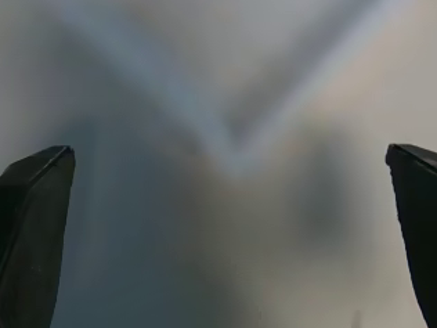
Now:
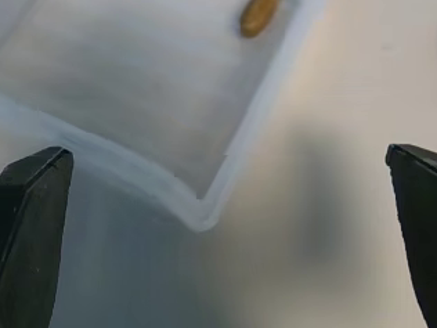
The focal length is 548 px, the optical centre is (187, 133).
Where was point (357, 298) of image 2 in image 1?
hidden
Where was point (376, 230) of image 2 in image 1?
out of view
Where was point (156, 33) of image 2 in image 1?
out of view
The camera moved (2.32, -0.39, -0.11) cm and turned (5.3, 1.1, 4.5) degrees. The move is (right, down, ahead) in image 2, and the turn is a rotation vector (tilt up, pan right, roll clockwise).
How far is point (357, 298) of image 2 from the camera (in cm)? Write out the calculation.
Match in image 1: hidden, so can't triangulate
Depth ≈ 15.3 cm
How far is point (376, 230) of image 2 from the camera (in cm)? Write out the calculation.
Match in image 1: out of view, so can't triangulate
Depth ≈ 16.2 cm
